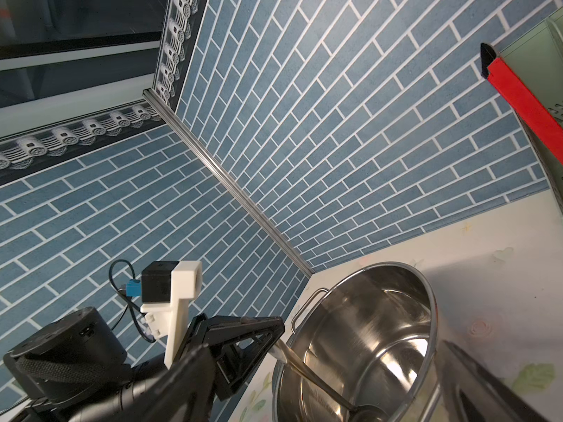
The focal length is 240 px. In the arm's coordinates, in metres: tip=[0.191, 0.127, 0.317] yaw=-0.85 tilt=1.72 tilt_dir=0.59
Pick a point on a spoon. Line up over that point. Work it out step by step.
Spoon: at (316, 380)
Where the gripper would land: below the image
Gap right in the image: about -0.140 m
Gap up in the image: about 0.186 m
Image right, in the arm's axes = (cos(yaw), sin(yaw)) = (cos(-0.85), sin(-0.85)) = (0.660, -0.751)
Image up, in the arm's axes = (-sin(yaw), cos(yaw)) = (0.751, 0.660)
Move = gap right * image right + gap up * image up = -0.140 * (0.660, -0.751) + 0.186 * (0.751, 0.660) = (0.047, 0.228) m
New position = tip + move = (0.191, 0.127) + (0.047, 0.228) = (0.238, 0.355) m
Length of the move = sqrt(0.047^2 + 0.228^2) = 0.233 m
Already lined up (within 0.02 m)? 0.233 >= 0.02, so no
